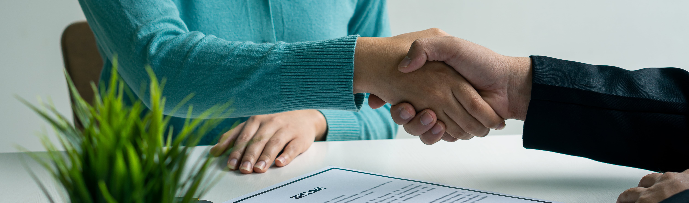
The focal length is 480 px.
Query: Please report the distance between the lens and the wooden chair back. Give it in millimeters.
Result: 919 mm.
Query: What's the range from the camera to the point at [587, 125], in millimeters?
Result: It's roughly 466 mm from the lens.
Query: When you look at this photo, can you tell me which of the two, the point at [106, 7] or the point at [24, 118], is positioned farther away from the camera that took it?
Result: The point at [24, 118] is further.
